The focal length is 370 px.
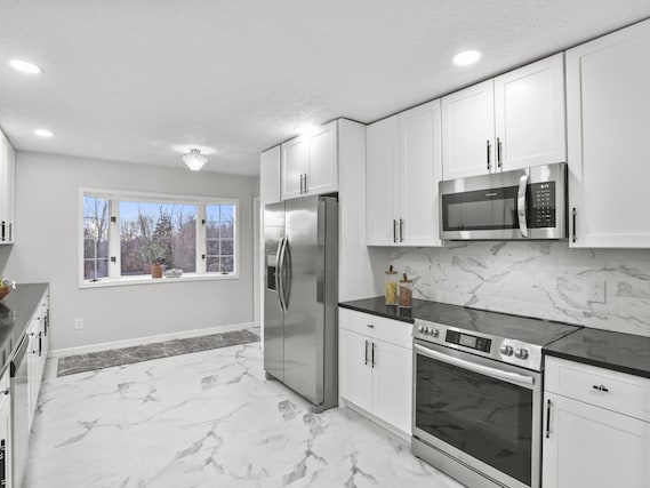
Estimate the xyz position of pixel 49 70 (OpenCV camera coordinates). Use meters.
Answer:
(-1.68, -1.06, 2.26)

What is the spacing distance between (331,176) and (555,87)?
5.45 ft

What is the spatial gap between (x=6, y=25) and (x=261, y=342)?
4034 millimetres

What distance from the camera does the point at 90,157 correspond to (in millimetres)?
4520

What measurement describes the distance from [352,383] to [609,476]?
66.6 inches

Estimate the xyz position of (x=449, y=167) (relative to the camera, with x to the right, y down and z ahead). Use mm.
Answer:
(857, -527, 2578)

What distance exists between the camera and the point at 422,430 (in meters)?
2.36

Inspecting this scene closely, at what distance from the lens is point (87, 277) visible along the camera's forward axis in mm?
4694

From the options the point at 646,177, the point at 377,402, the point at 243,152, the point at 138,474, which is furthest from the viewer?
the point at 243,152

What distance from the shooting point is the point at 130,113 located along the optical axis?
9.93 feet

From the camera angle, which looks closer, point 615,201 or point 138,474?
point 615,201

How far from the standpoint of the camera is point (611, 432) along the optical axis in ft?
5.18

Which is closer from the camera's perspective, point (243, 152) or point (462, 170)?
point (462, 170)

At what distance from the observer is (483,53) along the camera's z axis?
6.86ft

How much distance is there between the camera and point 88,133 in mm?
3531

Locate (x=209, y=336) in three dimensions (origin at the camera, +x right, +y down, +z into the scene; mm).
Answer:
(-1643, 1318, 5287)

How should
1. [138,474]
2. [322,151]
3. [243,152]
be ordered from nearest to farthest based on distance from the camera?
[138,474] < [322,151] < [243,152]

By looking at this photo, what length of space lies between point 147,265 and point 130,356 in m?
1.30

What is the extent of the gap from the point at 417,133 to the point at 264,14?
1475 mm

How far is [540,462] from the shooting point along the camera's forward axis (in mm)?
1789

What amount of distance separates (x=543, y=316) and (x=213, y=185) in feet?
14.9

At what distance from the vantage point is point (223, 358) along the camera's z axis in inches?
172

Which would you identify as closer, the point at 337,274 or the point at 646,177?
the point at 646,177
